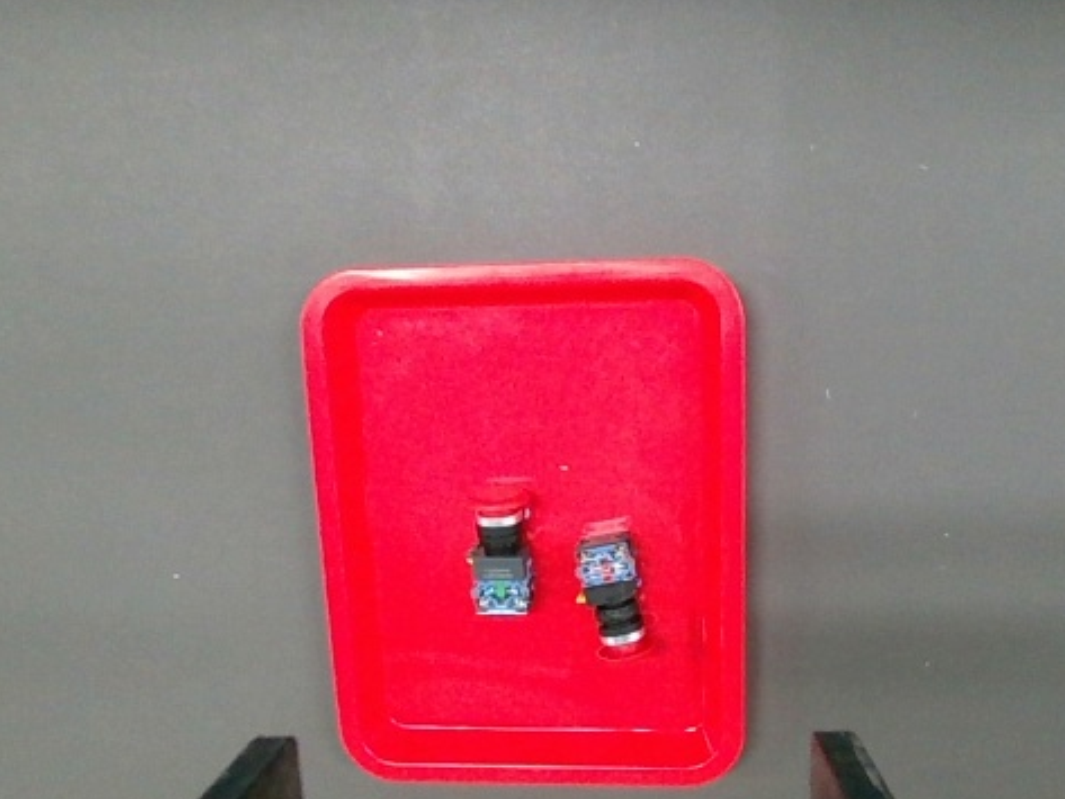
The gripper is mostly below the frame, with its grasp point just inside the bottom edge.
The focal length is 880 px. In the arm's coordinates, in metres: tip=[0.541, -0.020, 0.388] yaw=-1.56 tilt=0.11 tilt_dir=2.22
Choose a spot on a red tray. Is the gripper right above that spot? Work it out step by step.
Red tray: at (586, 379)
Going straight down, the gripper lands at: (653, 464)
Gap right in the image ≈ -0.040 m
Gap up in the image ≈ 0.054 m
Image right, in the arm's axes = (cos(yaw), sin(yaw)) = (cos(-1.56), sin(-1.56)) = (0.011, -1.000)
Image up, in the arm's axes = (-sin(yaw), cos(yaw)) = (1.000, 0.011)
Move = gap right × image right + gap up × image up = -0.040 × (0.011, -1.000) + 0.054 × (1.000, 0.011) = (0.054, 0.041) m
Target = tip + move = (0.541, -0.020) + (0.054, 0.041) = (0.595, 0.021) m
Length of the move = √(0.054² + 0.041²) = 0.068 m
Lined up (within 0.02 m)? 0.068 ≥ 0.02, so no
